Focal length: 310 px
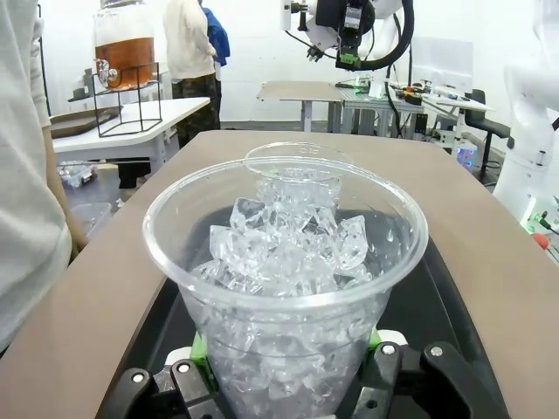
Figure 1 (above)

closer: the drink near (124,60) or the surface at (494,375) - The surface at (494,375).
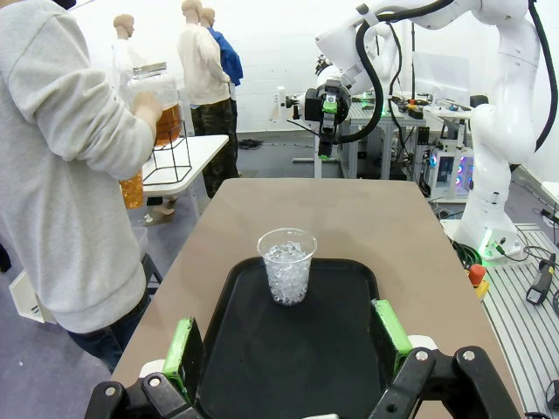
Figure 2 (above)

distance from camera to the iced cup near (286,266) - 46 cm.
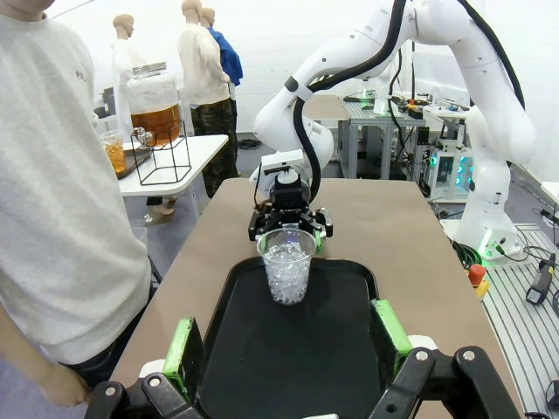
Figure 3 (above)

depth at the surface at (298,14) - 354 cm.
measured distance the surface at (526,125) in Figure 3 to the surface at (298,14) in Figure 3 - 398 cm.
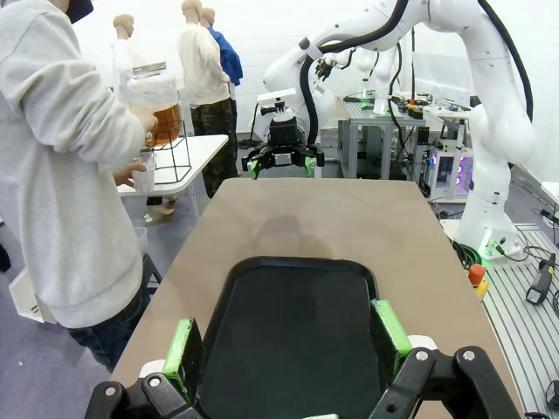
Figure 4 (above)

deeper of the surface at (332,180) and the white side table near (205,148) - The white side table near (205,148).
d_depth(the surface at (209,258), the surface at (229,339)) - 17 cm.
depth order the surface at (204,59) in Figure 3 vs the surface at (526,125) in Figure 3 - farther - The surface at (204,59) in Figure 3.
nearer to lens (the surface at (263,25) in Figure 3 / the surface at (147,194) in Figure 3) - The surface at (147,194) in Figure 3.
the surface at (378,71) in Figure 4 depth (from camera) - 209 cm.
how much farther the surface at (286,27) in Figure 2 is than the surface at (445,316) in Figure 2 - 314 cm.
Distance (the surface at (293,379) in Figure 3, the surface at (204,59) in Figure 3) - 210 cm.
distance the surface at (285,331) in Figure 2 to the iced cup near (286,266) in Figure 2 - 10 cm.
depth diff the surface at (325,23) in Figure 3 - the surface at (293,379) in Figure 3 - 318 cm.
